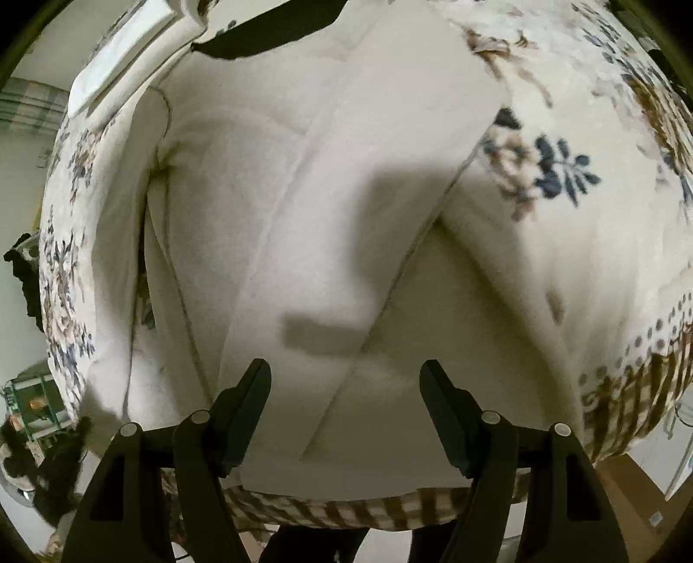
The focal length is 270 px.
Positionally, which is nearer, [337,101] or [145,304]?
[337,101]

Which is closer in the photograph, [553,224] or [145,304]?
[553,224]

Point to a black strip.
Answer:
[269, 34]

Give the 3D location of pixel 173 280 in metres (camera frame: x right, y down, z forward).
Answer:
(-0.131, -0.009, 0.173)

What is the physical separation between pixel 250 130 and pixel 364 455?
9.56 inches

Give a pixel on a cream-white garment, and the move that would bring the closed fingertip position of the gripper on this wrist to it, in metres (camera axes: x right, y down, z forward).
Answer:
(328, 182), offset (-0.011, -0.101, 0.016)

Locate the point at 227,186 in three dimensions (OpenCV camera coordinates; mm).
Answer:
(-80, -73, 159)

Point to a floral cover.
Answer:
(563,173)

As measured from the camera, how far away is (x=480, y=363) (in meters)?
0.142

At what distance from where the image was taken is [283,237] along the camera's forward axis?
6.00 inches

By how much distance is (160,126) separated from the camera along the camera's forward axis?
17.9 centimetres

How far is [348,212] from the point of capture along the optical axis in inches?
5.73

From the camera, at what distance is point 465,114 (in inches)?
4.72

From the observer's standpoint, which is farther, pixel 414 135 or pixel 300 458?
pixel 300 458

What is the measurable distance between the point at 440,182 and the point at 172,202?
193mm

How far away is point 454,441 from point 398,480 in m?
0.122

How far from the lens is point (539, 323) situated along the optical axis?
127mm

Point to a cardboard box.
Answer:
(627, 494)

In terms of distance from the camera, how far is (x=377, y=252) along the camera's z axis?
14.6 cm

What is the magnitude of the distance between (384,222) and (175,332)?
170mm

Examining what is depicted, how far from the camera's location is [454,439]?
72 mm
